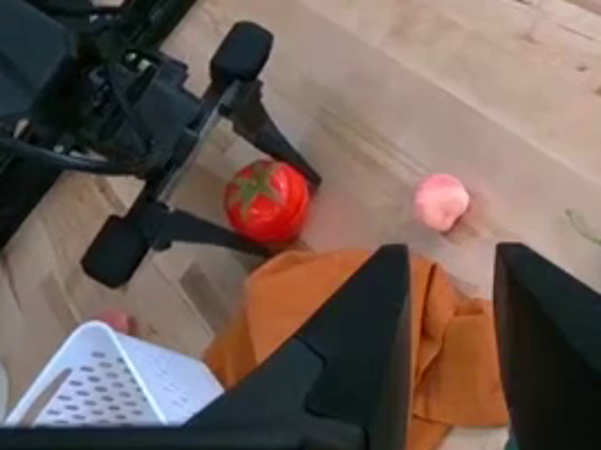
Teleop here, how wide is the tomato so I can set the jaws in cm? 5.5
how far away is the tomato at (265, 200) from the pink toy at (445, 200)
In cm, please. 12.2
